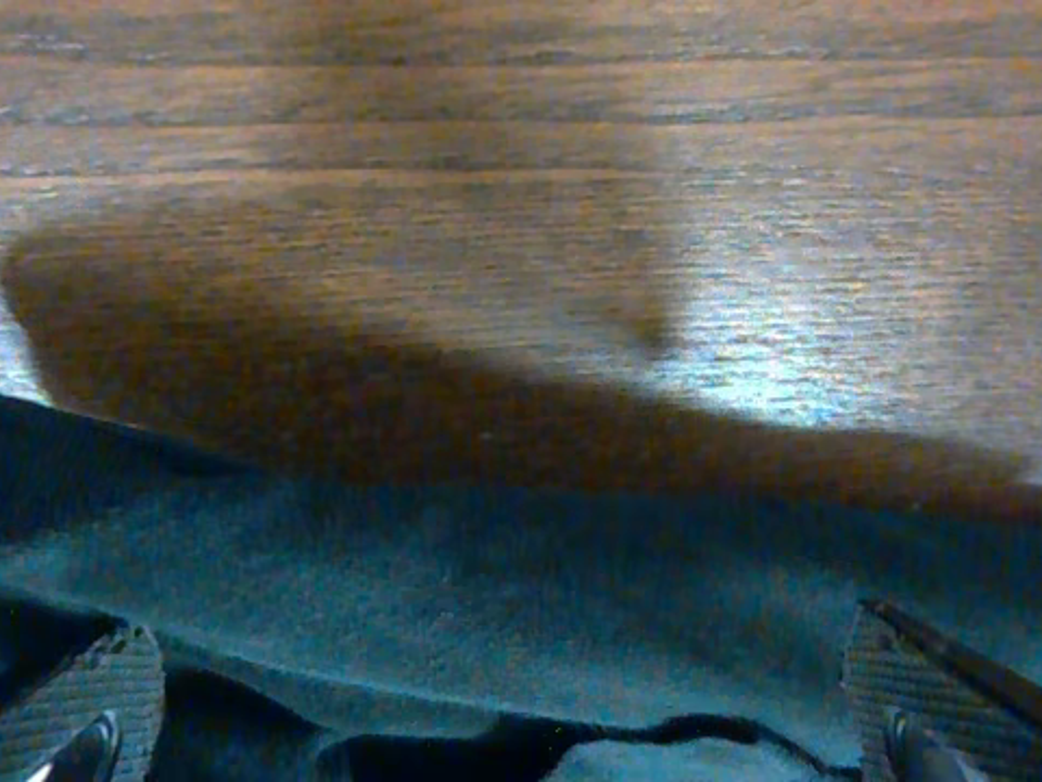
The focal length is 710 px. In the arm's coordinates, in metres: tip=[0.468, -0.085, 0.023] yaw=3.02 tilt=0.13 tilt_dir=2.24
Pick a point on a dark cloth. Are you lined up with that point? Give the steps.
Dark cloth: at (415, 631)
Where the gripper would land: (491, 542)
Gap right in the picture ≈ -0.012 m
Gap up in the picture ≈ -0.011 m
Picture right, in the arm's axes = (cos(yaw), sin(yaw)) = (cos(3.02), sin(3.02)) = (-0.993, 0.121)
Picture up, in the arm's axes = (-sin(yaw), cos(yaw)) = (-0.121, -0.993)
Move = gap right × picture right + gap up × picture up = -0.012 × (-0.993, 0.121) + (-0.011) × (-0.121, -0.993) = (0.013, 0.009) m
Goal = tip + move = (0.468, -0.085) + (0.013, 0.009) = (0.481, -0.076) m
Length of the move = √(0.013² + 0.009²) = 0.016 m
Lined up (within 0.02 m)? 0.016 < 0.02, so yes
